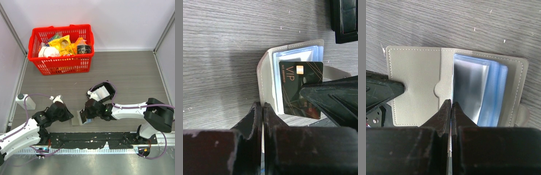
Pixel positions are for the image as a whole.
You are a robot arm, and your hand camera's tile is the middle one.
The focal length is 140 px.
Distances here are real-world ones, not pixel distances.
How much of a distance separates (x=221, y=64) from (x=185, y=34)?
1.70 inches

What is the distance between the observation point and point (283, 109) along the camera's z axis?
21.2 cm

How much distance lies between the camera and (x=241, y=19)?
153mm

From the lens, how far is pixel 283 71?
0.187 metres

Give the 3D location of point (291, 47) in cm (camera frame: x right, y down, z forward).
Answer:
(3.0, -5.5, 20.1)

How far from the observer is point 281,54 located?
0.614ft

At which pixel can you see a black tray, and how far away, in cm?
(344, 17), 19.7 cm

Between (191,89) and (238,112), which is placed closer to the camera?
(191,89)

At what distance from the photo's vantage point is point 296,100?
0.196 metres

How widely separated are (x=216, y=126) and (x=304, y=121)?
0.566 feet

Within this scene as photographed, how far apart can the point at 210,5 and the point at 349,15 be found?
17.6 cm

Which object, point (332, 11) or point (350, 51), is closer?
point (332, 11)

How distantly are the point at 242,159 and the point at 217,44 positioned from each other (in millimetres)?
132

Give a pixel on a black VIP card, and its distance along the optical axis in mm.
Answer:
[299,85], 185 mm

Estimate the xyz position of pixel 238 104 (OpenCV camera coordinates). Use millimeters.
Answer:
(-41, 22, 183)

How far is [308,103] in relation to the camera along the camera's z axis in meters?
0.190

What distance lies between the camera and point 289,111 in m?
0.209

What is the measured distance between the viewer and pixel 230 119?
0.183m

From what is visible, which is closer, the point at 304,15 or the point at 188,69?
the point at 188,69
